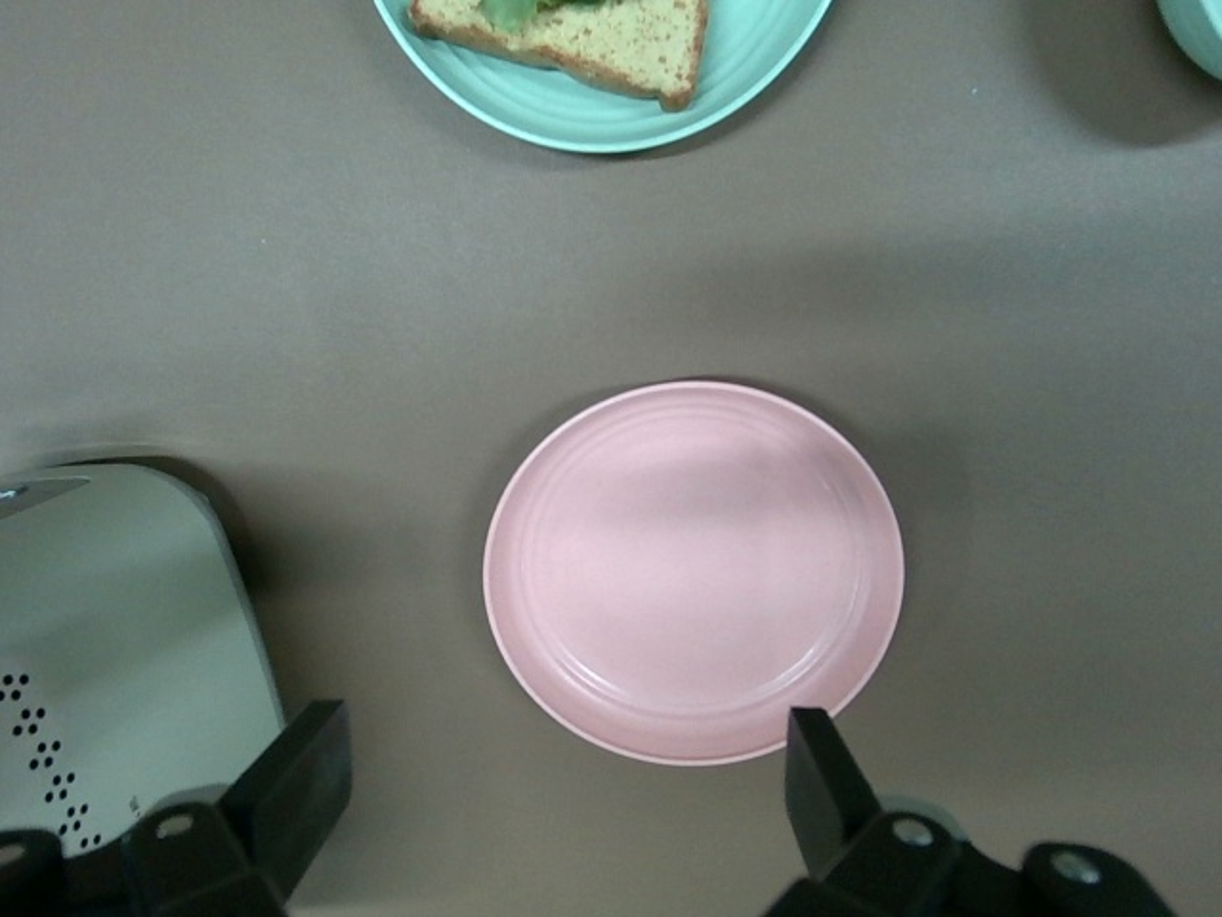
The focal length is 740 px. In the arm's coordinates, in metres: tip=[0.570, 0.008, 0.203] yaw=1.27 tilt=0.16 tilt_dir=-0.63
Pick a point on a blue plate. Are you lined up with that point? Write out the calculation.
Blue plate: pixel (541, 106)
Spot straight below the gripper: (616, 495)
Error right in the image ~ -0.027 m
Error up in the image ~ 0.175 m
Image right, in the arm's axes = (cos(yaw), sin(yaw)) = (cos(1.27), sin(1.27)) = (0.296, 0.955)
Image up, in the arm's axes = (-sin(yaw), cos(yaw)) = (-0.955, 0.296)
Move = error right * image right + error up * image up = -0.027 * (0.296, 0.955) + 0.175 * (-0.955, 0.296) = (-0.175, 0.026) m
New position = tip + move = (0.570, 0.008) + (-0.175, 0.026) = (0.395, 0.034) m
Distance to move = sqrt((-0.175)**2 + 0.026**2) = 0.177 m
Lined up (within 0.02 m)? 0.177 >= 0.02, so no
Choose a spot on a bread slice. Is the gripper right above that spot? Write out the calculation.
Bread slice: pixel (621, 46)
Spot straight below the gripper: (616, 495)
Error right in the image ~ 0.008 m
Error up in the image ~ 0.191 m
Image right, in the arm's axes = (cos(yaw), sin(yaw)) = (cos(1.27), sin(1.27)) = (0.296, 0.955)
Image up, in the arm's axes = (-sin(yaw), cos(yaw)) = (-0.955, 0.296)
Move = error right * image right + error up * image up = 0.008 * (0.296, 0.955) + 0.191 * (-0.955, 0.296) = (-0.180, 0.064) m
New position = tip + move = (0.570, 0.008) + (-0.180, 0.064) = (0.390, 0.072) m
Distance to move = sqrt((-0.180)**2 + 0.064**2) = 0.191 m
Lined up (within 0.02 m)? 0.191 >= 0.02, so no
